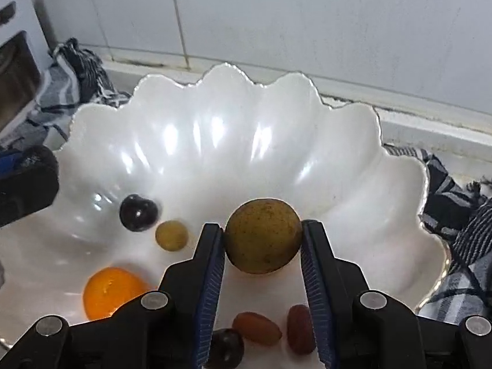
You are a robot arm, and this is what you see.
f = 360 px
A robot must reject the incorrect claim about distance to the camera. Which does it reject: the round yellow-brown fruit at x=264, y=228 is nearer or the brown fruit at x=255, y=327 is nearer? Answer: the brown fruit is nearer
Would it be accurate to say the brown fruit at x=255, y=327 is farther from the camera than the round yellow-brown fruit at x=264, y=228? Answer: yes
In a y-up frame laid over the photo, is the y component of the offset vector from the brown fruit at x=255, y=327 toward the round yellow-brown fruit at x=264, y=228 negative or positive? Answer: positive
